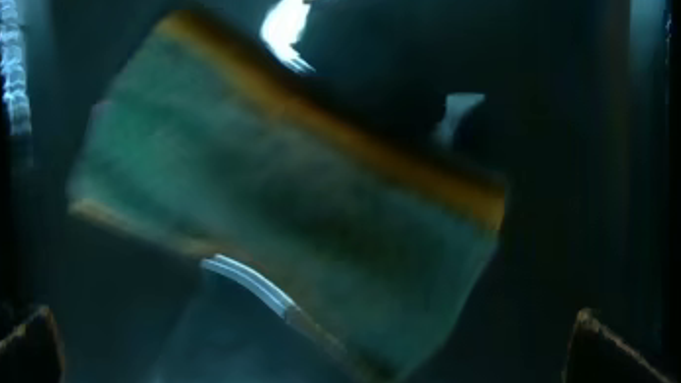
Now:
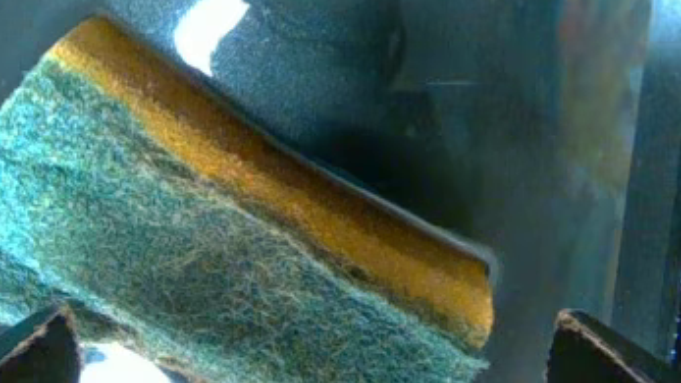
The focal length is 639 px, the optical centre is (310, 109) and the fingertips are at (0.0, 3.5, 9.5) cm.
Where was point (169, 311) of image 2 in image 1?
[256, 217]
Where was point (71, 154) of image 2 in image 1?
[177, 98]
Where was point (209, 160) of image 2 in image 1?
[277, 101]
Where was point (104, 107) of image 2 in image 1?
[201, 64]
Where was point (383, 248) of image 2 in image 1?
[414, 165]
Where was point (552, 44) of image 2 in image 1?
[550, 9]
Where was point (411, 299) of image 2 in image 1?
[437, 200]
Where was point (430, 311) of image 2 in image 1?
[452, 208]
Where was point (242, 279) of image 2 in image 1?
[306, 191]
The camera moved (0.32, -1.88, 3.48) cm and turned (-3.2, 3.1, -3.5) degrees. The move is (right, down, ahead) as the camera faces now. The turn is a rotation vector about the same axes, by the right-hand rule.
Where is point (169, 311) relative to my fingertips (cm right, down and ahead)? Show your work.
Match in image 1: (256, 217)
Lens distortion: small
Corrected for the turn = (256, 217) rotated by (3.2, -3.1, 3.5) degrees = (216, 177)
Disparity in y = 177 - 311 = -134 px
Pixels from centre = 177 - 109 = 68 px
Depth = (focal length × move down - pixels from centre × move ahead) / disparity = (639 × (-1.88) - 68 × 3.48) / (-134) = (-1201.32 - 236.64) / (-134) = -1437.96 / (-134) = 10.7 cm
Right of the camera = (x - centre x) × depth / focal length = (169 - 310) × 10.7 / 639 = -2.4 cm
Down from the camera = (y - centre y) × depth / focal length = (311 - 109) × 10.7 / 639 = 3.4 cm
Offset = (right, down, depth) - fingertips = (-2.4, 3.4, 10.7) - (0.0, 3.5, 9.5) = (-2.4, -0.1, 1.2) cm
Between the fingers? maybe
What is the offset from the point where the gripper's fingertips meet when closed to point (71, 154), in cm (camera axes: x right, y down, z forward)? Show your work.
Match in image 1: (177, 98)
Lens distortion: small
Corrected for the turn = (177, 98) rotated by (3.2, -3.1, 3.5) degrees = (142, 53)
Disparity in y = 53 - 154 = -101 px
Pixels from centre = 53 - 109 = -56 px
Depth = (focal length × move down - pixels from centre × move ahead) / disparity = (639 × (-1.88) - (-56) × 3.48) / (-101) = (-1201.32 - (-194.88)) / (-101) = -1006.44 / (-101) = 10.0 cm
Right of the camera = (x - centre x) × depth / focal length = (71 - 310) × 10.0 / 639 = -3.7 cm
Down from the camera = (y - centre y) × depth / focal length = (154 - 109) × 10.0 / 639 = 0.7 cm
Offset = (right, down, depth) - fingertips = (-3.7, 0.7, 10.0) - (0.0, 3.5, 9.5) = (-3.7, -2.8, 0.5) cm
Between the fingers? no
